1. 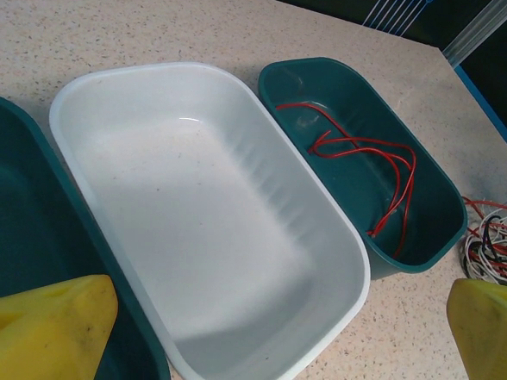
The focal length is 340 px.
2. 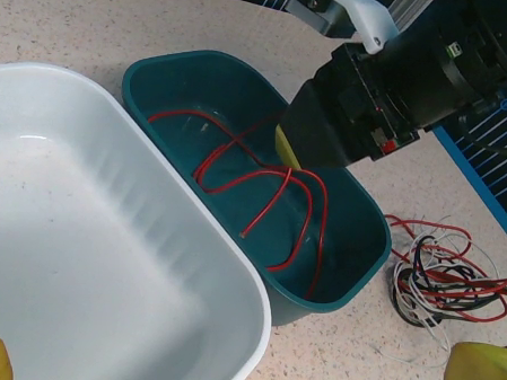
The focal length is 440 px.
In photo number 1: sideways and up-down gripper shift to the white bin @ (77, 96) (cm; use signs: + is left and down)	+14.5, -1.4
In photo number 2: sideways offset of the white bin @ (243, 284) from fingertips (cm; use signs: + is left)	-1.1
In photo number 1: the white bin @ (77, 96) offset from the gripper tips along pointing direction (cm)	16.5
